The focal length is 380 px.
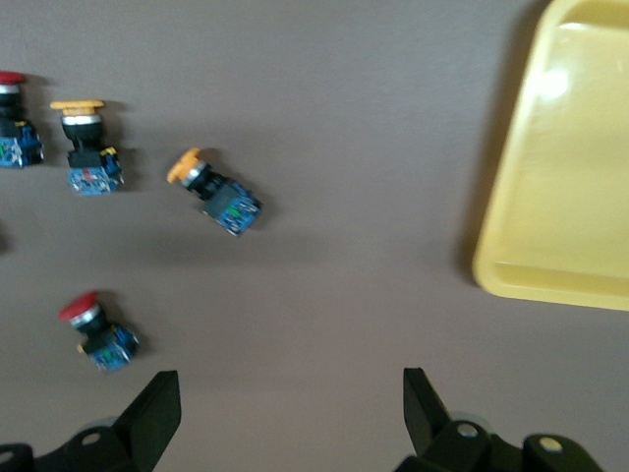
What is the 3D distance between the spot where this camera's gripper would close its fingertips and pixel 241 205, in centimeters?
19.7

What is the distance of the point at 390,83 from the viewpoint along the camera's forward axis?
326 millimetres

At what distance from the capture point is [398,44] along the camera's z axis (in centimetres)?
31.7

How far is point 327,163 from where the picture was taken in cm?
34.8

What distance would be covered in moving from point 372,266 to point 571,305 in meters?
0.215

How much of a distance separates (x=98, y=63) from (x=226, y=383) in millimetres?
339

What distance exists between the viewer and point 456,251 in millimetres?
374

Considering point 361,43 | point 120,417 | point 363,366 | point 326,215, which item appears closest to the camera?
point 120,417

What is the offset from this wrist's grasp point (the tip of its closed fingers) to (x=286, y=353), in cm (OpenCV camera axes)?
(-2.2, 6.6, 24.7)

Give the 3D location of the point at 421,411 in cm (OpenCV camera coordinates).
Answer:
(3.3, 5.6, 12.1)

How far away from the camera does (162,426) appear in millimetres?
132

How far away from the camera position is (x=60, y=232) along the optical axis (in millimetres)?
367

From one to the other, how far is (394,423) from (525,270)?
0.746 ft

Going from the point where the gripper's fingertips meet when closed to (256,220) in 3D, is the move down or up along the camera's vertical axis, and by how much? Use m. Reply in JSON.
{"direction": "up", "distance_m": 0.076}

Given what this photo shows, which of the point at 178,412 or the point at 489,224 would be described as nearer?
the point at 178,412

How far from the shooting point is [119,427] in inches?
4.49

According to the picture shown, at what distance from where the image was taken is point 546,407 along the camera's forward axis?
1.432ft

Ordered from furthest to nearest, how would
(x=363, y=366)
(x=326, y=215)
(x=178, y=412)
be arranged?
(x=363, y=366) > (x=326, y=215) > (x=178, y=412)

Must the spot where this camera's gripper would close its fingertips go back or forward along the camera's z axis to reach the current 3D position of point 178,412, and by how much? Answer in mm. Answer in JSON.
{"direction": "back", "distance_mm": 18}

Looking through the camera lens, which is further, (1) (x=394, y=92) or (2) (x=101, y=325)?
(2) (x=101, y=325)

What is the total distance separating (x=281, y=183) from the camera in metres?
0.353

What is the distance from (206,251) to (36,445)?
32.9 cm

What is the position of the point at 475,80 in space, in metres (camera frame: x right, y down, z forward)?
(0.136, -0.135, 0.325)

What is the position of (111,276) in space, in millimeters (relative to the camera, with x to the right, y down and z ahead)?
(-207, 40, 381)

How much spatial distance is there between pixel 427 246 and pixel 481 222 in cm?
5.6

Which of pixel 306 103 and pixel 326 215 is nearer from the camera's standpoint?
pixel 306 103
